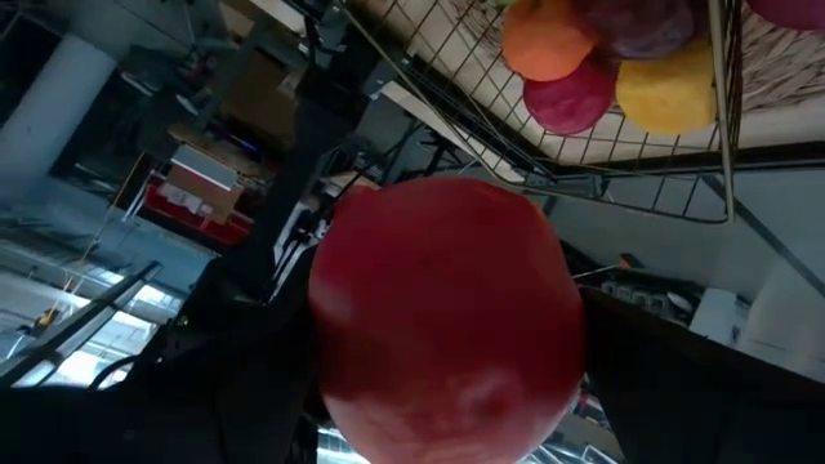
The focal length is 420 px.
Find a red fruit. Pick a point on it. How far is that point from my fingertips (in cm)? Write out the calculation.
Where the fingertips would meet: at (453, 309), depth: about 11.0 cm
Red fruit: at (445, 302), depth: about 8.2 cm
Forward = object depth - fingertip depth = 8.2 - 11.0 = -2.8 cm
Right of the fingertips: about -0.4 cm
Down from the fingertips: about -0.6 cm
Distance = sqrt(forward^2 + right^2 + down^2) = sqrt((-2.8)^2 + (-0.4)^2 + (-0.6)^2) = 2.9 cm
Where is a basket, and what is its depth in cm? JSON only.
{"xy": [628, 168], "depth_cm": 56.0}
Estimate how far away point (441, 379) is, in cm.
8.1
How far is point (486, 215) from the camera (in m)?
0.088
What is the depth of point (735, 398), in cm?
5.9
